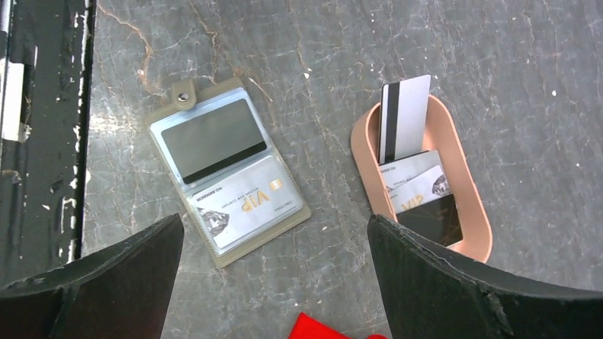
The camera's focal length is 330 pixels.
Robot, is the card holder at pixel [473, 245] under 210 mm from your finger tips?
No
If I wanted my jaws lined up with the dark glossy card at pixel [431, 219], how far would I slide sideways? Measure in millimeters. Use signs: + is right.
163
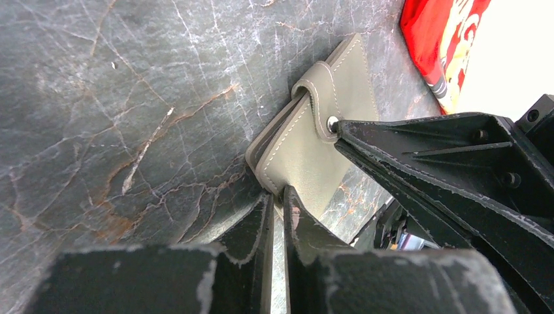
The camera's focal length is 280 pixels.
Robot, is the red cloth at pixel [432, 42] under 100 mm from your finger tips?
No
